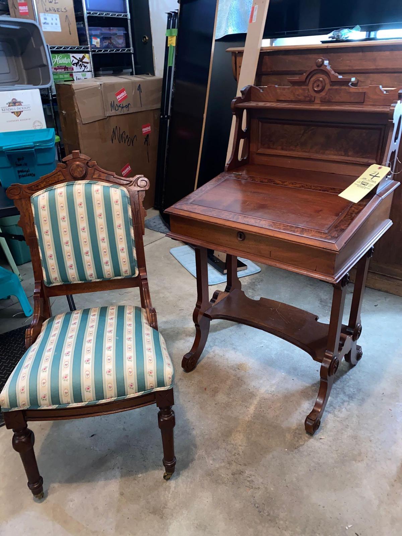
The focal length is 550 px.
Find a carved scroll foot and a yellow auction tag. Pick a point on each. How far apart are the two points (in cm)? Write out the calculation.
Carved scroll foot: at (323, 393), depth ≈ 203.5 cm
Yellow auction tag: at (365, 183), depth ≈ 182.8 cm
Offset across the image ≈ 75.2 cm
Depth offset = 203.5 - 182.8 = 20.7 cm
Total distance = sqrt(offset across the image^2 + depth offset^2) = sqrt(75.2^2 + 20.7^2) = 78.0 cm
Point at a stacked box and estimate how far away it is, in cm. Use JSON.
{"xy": [71, 66], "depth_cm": 336.2}
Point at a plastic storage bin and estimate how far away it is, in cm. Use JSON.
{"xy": [107, 37], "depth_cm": 357.3}
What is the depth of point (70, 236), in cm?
190.6
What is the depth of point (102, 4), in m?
3.442
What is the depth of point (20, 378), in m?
1.721
